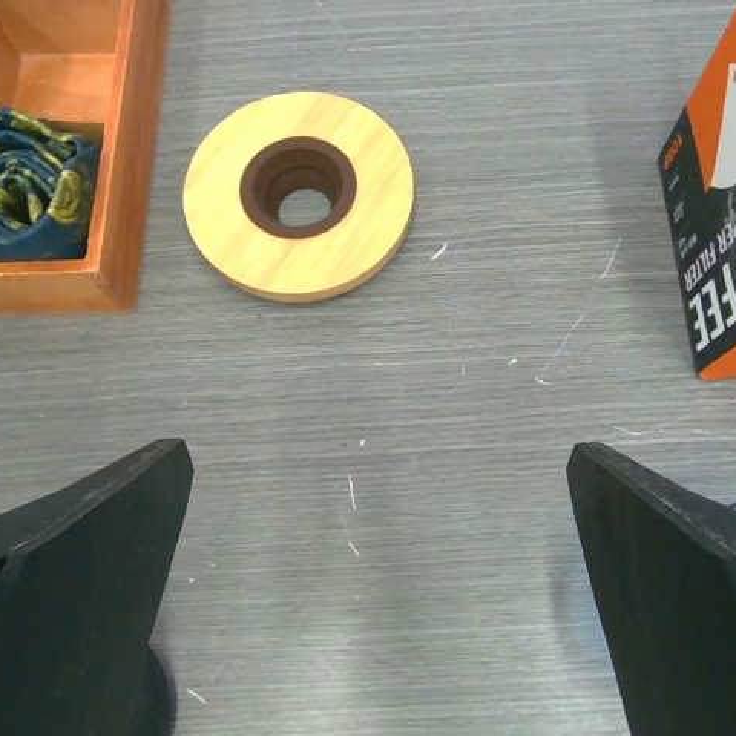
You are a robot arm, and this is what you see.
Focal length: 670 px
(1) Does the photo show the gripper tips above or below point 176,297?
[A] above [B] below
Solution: B
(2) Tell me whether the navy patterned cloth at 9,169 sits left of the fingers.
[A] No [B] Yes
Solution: B
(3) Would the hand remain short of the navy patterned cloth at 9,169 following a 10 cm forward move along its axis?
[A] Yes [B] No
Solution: A
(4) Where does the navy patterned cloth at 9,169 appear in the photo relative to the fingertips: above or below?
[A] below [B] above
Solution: B
